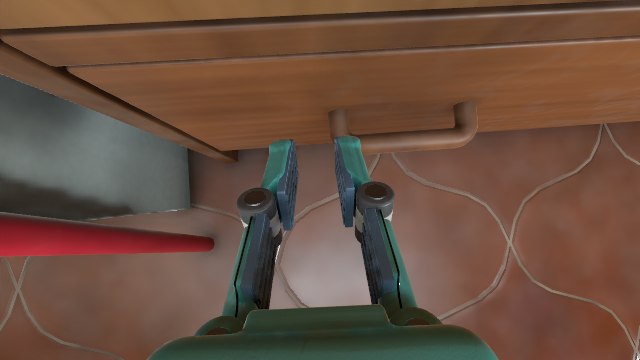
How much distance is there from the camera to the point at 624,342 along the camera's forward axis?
41.4 centimetres

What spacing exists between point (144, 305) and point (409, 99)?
0.447 meters

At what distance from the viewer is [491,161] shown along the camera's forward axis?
1.382 feet

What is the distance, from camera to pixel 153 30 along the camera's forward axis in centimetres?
9.2

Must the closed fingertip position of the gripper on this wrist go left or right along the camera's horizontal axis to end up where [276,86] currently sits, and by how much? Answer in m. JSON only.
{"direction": "left", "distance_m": 0.022}

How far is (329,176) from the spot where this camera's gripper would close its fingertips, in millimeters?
272

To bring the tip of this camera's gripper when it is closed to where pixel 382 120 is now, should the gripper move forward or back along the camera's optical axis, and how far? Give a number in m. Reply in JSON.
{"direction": "forward", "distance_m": 0.098}

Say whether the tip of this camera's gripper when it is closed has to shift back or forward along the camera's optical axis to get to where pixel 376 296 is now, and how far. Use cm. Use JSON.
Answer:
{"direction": "back", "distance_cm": 5.5}

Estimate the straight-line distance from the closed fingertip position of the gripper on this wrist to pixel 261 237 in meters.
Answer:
0.056

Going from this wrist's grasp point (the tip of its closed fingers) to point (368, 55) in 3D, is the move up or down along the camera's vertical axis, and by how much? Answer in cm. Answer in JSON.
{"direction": "up", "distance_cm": 5.3}

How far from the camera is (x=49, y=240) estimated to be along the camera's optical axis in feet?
0.478

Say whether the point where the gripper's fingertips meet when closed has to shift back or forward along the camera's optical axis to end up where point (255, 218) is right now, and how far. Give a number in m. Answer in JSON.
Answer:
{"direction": "back", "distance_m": 0.037}

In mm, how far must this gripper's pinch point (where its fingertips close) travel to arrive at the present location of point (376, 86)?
66

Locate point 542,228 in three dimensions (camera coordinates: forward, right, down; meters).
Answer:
(0.418, 0.356, 0.078)

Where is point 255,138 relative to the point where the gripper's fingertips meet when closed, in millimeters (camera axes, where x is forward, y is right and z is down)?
(127, -63, -38)

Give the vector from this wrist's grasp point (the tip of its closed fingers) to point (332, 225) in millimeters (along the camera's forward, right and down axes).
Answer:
(267, 21, 74)

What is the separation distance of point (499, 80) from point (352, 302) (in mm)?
347

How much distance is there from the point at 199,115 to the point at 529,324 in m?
0.541

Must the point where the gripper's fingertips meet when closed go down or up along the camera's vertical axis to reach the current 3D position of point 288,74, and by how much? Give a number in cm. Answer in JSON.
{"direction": "up", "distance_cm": 4.9}

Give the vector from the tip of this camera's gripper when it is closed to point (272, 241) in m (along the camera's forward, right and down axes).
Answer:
(-0.032, -0.017, 0.029)
